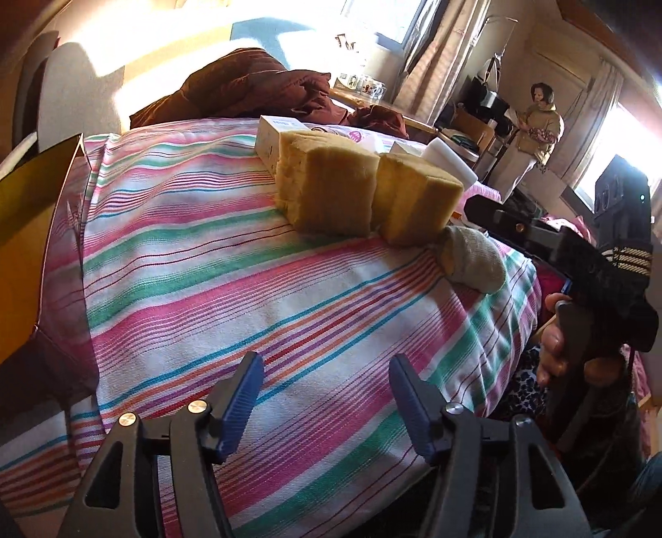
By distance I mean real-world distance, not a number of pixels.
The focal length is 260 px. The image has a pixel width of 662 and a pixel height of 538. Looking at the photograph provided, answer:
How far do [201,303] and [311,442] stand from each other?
3.73 inches

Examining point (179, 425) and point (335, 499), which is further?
point (335, 499)

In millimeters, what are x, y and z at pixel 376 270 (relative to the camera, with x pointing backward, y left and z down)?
(-199, -40, -15)

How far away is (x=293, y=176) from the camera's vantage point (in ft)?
0.596

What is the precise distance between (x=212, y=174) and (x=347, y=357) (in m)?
0.217

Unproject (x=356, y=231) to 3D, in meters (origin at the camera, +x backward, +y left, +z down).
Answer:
(-0.219, -0.028, -0.051)

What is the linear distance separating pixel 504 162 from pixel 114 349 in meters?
2.925

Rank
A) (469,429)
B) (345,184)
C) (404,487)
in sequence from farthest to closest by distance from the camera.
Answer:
(345,184) > (404,487) > (469,429)

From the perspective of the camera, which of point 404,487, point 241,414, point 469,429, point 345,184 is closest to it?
point 469,429

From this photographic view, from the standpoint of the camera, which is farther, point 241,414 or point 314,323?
point 314,323

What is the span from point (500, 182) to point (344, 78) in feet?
6.398

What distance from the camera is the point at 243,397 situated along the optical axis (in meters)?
0.086

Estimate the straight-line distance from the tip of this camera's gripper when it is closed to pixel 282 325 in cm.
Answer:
3.0

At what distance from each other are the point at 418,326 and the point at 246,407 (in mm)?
127

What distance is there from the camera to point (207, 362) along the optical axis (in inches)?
4.46

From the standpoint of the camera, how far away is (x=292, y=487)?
0.292ft

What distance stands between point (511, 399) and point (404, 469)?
0.213 meters

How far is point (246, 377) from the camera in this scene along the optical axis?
93 mm

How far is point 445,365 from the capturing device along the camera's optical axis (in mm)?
157

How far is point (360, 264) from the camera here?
7.78 inches

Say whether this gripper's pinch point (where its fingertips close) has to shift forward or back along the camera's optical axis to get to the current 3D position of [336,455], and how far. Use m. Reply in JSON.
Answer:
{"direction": "back", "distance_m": 0.027}

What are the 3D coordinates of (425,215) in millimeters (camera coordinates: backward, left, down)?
(-200, -86, -63)

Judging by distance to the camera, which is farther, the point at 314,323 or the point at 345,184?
the point at 345,184

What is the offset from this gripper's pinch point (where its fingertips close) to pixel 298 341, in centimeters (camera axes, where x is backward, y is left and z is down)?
(-0.7, 1.5, -0.6)

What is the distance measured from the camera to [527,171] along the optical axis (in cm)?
183.9

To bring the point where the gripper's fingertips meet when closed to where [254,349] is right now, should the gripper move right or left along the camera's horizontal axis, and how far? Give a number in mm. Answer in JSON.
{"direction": "left", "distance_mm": 37}

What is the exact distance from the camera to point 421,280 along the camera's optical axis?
0.209 m
